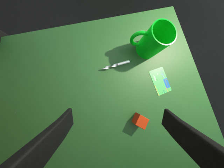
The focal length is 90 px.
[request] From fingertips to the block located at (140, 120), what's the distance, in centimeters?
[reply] about 16.5 centimeters
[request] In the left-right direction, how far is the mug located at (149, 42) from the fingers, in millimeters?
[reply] 92 millimeters to the right
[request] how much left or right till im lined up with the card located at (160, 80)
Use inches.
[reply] 6.2 inches to the right
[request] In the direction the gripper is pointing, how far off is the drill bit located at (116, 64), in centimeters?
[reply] about 18.6 centimeters
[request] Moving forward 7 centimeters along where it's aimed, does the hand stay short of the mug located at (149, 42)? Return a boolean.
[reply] true
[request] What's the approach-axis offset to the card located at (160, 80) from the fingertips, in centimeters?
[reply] about 19.5 centimeters
